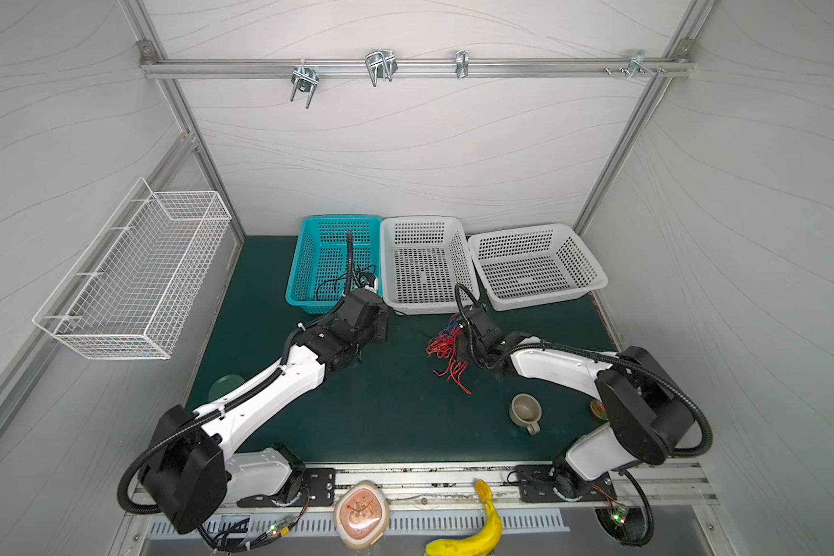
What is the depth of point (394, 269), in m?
1.139
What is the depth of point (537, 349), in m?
0.622
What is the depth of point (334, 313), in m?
0.627
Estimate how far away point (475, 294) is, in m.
0.956
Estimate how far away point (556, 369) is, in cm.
57.2
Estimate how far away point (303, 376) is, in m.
0.519
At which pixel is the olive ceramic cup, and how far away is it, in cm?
(525, 410), 85.6 cm
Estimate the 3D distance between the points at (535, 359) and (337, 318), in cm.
35.2
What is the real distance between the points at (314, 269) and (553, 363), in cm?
78.6
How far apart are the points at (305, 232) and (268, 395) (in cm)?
71.8
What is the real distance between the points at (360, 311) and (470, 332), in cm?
25.9
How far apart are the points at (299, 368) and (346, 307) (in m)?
0.133
